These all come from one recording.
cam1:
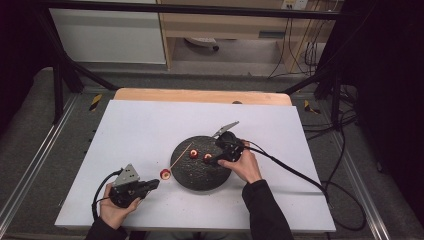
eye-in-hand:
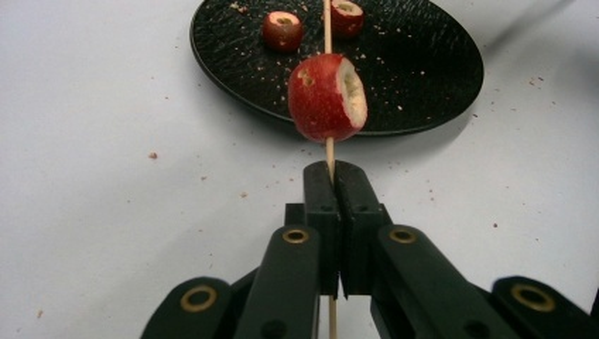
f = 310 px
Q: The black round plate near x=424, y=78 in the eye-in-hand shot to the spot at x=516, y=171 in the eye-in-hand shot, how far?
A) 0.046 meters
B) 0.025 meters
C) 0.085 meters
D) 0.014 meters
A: C) 0.085 meters
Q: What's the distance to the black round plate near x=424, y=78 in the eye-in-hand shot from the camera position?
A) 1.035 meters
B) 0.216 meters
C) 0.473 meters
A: B) 0.216 meters
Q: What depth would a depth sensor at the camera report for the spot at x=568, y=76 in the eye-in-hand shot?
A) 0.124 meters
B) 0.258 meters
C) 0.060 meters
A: B) 0.258 meters
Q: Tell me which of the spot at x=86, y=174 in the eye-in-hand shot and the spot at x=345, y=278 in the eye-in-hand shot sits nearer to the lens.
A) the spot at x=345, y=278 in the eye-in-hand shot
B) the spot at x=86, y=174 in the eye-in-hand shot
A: A) the spot at x=345, y=278 in the eye-in-hand shot
